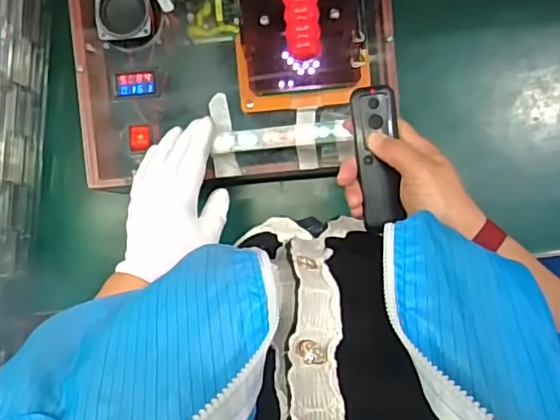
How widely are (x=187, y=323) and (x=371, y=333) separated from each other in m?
0.092

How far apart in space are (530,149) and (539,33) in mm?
127

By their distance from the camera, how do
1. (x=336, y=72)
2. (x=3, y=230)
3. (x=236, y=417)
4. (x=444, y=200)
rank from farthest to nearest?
(x=3, y=230), (x=336, y=72), (x=444, y=200), (x=236, y=417)

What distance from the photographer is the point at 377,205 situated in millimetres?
459

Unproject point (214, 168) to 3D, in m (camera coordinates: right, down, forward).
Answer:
(-0.063, -0.039, 0.558)

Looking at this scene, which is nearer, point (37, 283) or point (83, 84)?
point (83, 84)

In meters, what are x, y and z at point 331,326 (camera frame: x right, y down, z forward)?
(0.026, 0.058, 0.276)

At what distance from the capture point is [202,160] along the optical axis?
1.677 ft

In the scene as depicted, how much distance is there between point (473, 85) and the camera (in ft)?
2.084

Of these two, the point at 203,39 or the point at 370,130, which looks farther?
the point at 203,39

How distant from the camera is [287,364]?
25.4cm

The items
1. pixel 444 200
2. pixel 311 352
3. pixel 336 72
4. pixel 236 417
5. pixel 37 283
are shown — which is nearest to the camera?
pixel 236 417

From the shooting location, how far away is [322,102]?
54.6 centimetres

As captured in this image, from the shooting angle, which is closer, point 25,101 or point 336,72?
point 336,72

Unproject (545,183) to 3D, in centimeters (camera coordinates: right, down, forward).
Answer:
(30.4, -2.9, 64.4)

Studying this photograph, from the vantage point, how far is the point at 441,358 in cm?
24.9

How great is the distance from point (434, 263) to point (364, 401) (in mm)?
89

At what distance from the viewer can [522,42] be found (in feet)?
2.064

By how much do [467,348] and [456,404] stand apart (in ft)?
0.127

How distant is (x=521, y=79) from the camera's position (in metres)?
0.624

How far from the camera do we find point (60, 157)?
0.684 metres

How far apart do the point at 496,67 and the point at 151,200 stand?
399 mm

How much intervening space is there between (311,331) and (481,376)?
8.1cm
